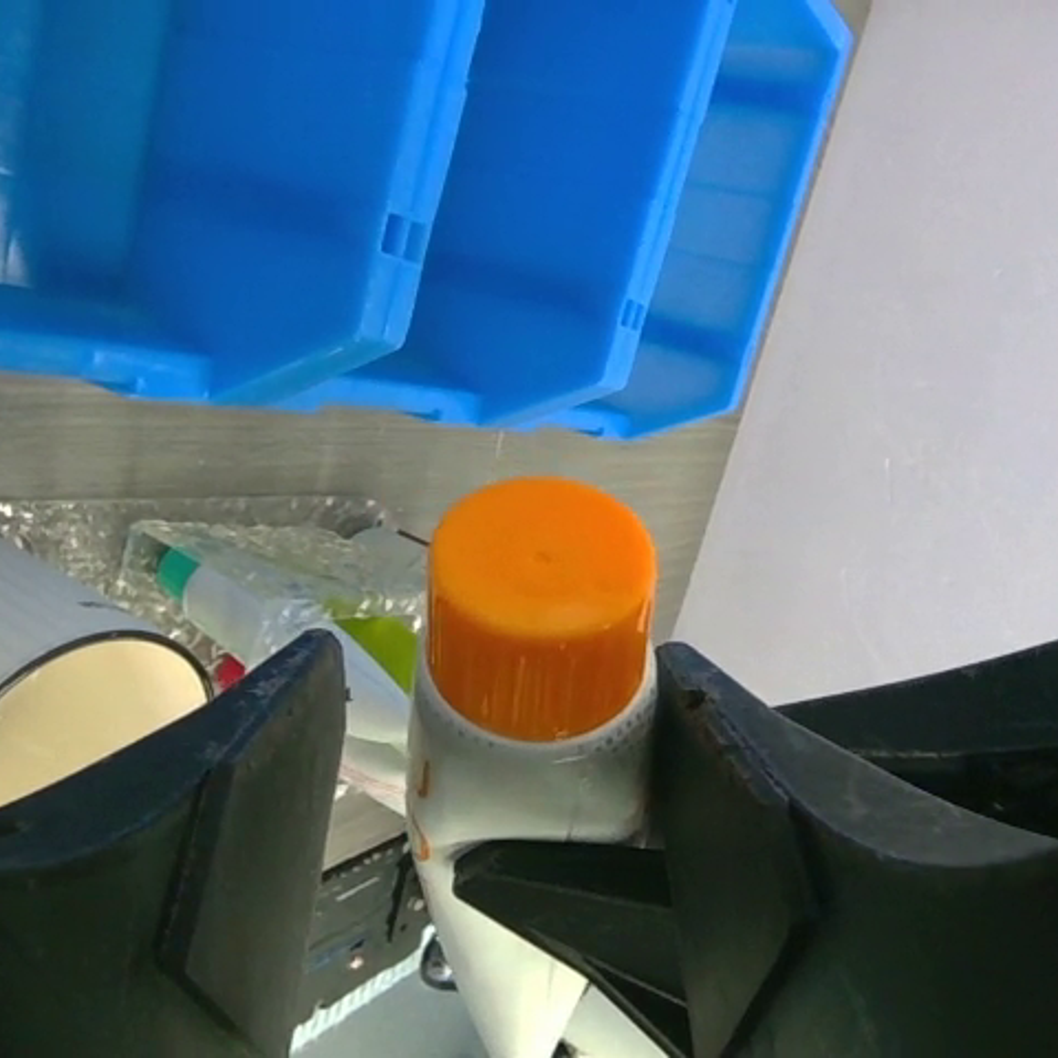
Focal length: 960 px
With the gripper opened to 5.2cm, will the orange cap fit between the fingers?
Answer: Yes.
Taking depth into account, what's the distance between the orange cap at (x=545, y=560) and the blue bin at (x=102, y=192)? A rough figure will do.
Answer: 27cm.
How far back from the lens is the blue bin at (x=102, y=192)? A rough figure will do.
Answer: 31cm.
